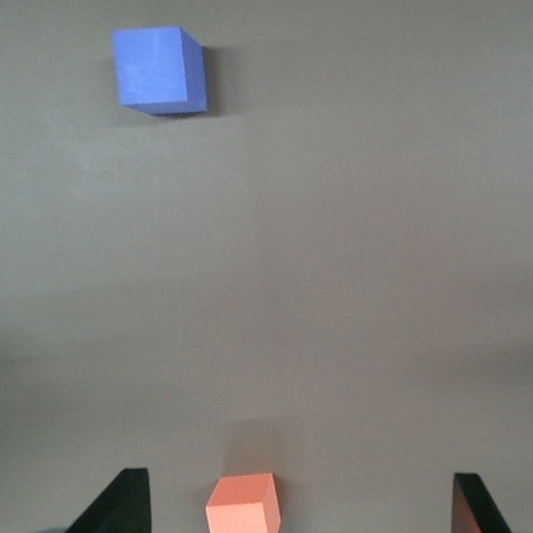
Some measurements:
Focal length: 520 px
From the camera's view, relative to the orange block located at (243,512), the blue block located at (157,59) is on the left.
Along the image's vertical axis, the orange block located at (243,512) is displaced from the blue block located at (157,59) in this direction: down.
